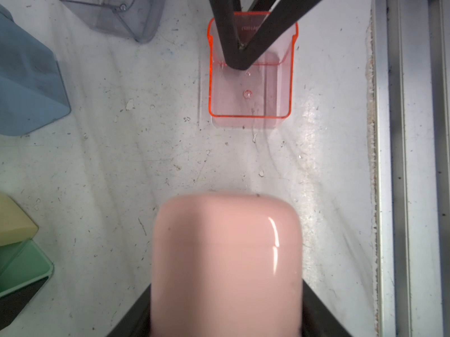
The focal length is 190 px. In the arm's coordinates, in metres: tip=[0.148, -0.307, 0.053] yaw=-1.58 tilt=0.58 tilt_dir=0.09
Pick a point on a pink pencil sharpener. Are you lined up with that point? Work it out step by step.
Pink pencil sharpener: at (227, 256)
Where the gripper would land: (220, 276)
Gap right in the picture: about 0.005 m
Gap up in the picture: about 0.022 m
Picture right, in the arm's axes = (cos(yaw), sin(yaw)) = (cos(-1.58), sin(-1.58)) = (-0.009, -1.000)
Picture up, in the arm's axes = (-sin(yaw), cos(yaw)) = (1.000, -0.009)
Move = gap right * picture right + gap up * picture up = 0.005 * (-0.009, -1.000) + 0.022 * (1.000, -0.009) = (0.022, -0.005) m
Goal = tip + move = (0.148, -0.307) + (0.022, -0.005) = (0.170, -0.312) m
Distance to move = sqrt(0.022^2 + (-0.005)^2) = 0.023 m
Lined up (within 0.02 m)? 0.023 >= 0.02, so no
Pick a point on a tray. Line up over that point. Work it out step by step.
Tray: at (250, 99)
Where the gripper would land: (220, 276)
Gap right in the picture: about 0.021 m
Gap up in the picture: about 0.103 m
Picture right, in the arm's axes = (cos(yaw), sin(yaw)) = (cos(-1.58), sin(-1.58)) = (-0.009, -1.000)
Picture up, in the arm's axes = (-sin(yaw), cos(yaw)) = (1.000, -0.009)
Move = gap right * picture right + gap up * picture up = 0.021 * (-0.009, -1.000) + 0.103 * (1.000, -0.009) = (0.103, -0.022) m
Goal = tip + move = (0.148, -0.307) + (0.103, -0.022) = (0.251, -0.329) m
Distance to move = sqrt(0.103^2 + (-0.022)^2) = 0.105 m
Lined up before the move (within 0.02 m)? 0.105 >= 0.02, so no
